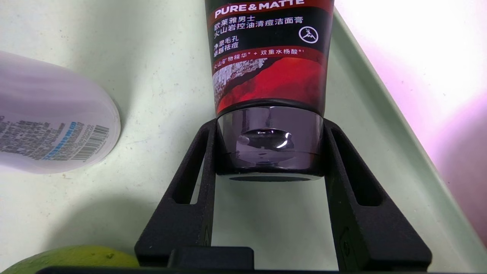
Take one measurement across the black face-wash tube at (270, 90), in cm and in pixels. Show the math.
True size ≈ 5.1 cm
Edges: (214, 90), (325, 90)
Apparent size = 325 - 214 = 111 px
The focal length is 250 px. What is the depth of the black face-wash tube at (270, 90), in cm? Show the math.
Depth = focal length · true size / apparent size = 250 · 5.1 / 111 = 11.5 cm
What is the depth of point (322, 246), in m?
0.139
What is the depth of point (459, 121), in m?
0.154
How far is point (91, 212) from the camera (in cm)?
13.2
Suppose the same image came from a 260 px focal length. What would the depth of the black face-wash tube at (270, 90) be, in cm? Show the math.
Depth = focal length · true size / apparent size = 260 · 5.1 / 111 = 11.9 cm
